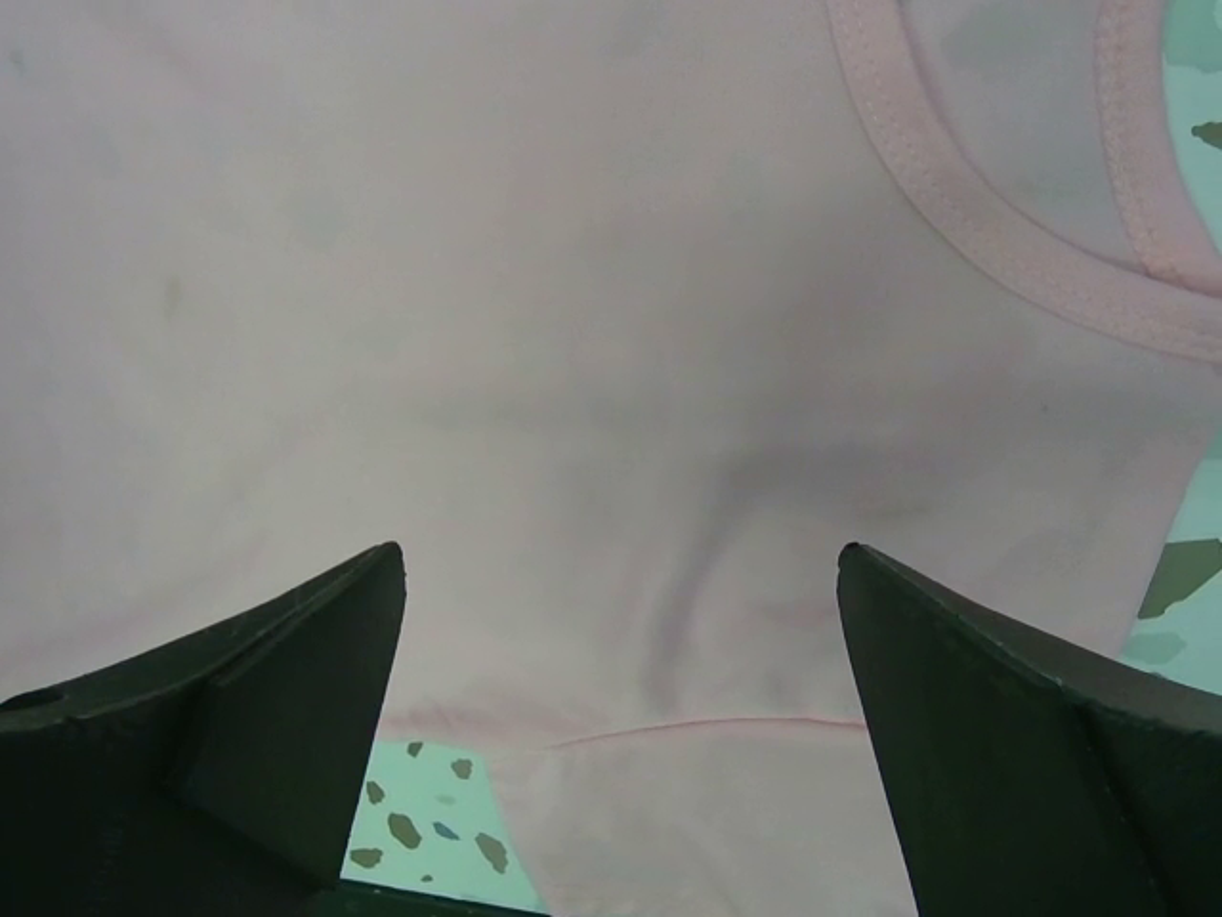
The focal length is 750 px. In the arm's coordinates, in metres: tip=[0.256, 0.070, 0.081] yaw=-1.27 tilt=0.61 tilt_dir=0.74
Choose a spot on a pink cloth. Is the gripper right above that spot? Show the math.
Pink cloth: at (625, 306)
Where the gripper would land: (695, 454)
Offset right in the image: about -0.020 m
Offset up in the image: about 0.042 m
Image right, in the arm's axes = (cos(yaw), sin(yaw)) = (cos(-1.27), sin(-1.27)) = (0.296, -0.955)
Image up, in the arm's axes = (-sin(yaw), cos(yaw)) = (0.955, 0.296)
Move = offset right * image right + offset up * image up = -0.020 * (0.296, -0.955) + 0.042 * (0.955, 0.296) = (0.034, 0.032) m
Goal = tip + move = (0.256, 0.070) + (0.034, 0.032) = (0.290, 0.102) m
Distance to move = sqrt(0.034^2 + 0.032^2) = 0.047 m
Lined up (within 0.02 m)? 0.047 >= 0.02, so no
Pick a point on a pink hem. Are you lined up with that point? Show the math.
Pink hem: at (1114, 300)
Where the gripper would land: (695, 454)
Offset right in the image: about 0.097 m
Offset up in the image: about 0.047 m
Image right, in the arm's axes = (cos(yaw), sin(yaw)) = (cos(-1.27), sin(-1.27)) = (0.296, -0.955)
Image up, in the arm's axes = (-sin(yaw), cos(yaw)) = (0.955, 0.296)
Move = offset right * image right + offset up * image up = 0.097 * (0.296, -0.955) + 0.047 * (0.955, 0.296) = (0.074, -0.079) m
Goal = tip + move = (0.256, 0.070) + (0.074, -0.079) = (0.330, -0.009) m
Distance to move = sqrt(0.074^2 + (-0.079)^2) = 0.108 m
Lined up (within 0.02 m)? 0.108 >= 0.02, so no
